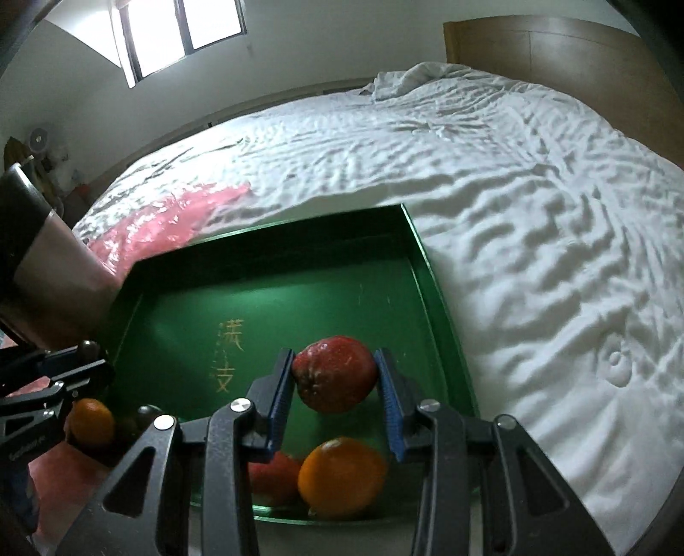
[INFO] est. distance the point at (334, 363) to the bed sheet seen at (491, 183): 27.6 centimetres
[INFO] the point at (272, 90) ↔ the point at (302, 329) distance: 184.4 centimetres
